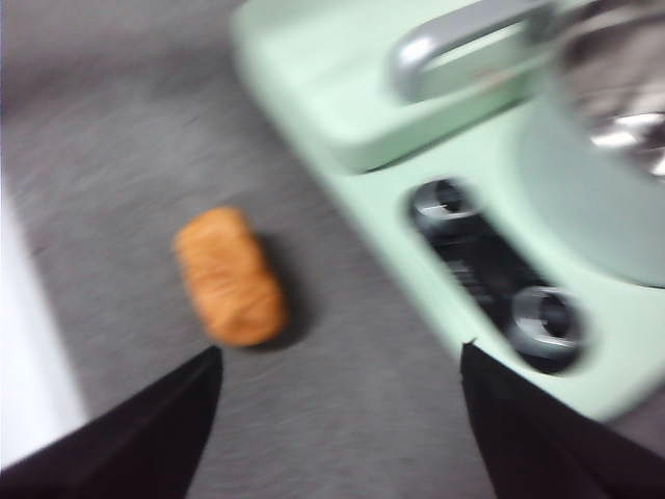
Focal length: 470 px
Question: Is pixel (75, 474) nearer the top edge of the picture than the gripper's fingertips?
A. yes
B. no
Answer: B

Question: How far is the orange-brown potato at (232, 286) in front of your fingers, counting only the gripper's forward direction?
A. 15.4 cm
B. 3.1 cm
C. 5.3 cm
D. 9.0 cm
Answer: A

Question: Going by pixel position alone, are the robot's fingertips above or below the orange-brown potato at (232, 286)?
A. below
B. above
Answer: A

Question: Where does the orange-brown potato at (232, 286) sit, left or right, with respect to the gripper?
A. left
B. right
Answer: A

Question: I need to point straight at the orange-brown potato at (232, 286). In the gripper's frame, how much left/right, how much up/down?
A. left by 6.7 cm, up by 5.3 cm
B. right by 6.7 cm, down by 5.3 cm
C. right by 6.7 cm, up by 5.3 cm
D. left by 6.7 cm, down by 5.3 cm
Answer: D

